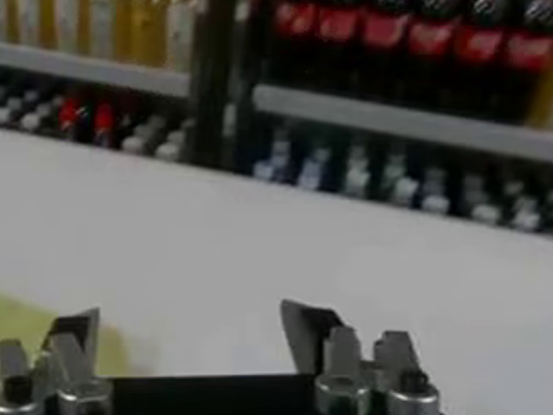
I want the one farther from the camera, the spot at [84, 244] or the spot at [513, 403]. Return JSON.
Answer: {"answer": "spot at [84, 244]"}
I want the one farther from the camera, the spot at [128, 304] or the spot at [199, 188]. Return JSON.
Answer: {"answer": "spot at [199, 188]"}
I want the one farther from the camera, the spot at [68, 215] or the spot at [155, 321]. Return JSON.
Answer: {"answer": "spot at [68, 215]"}
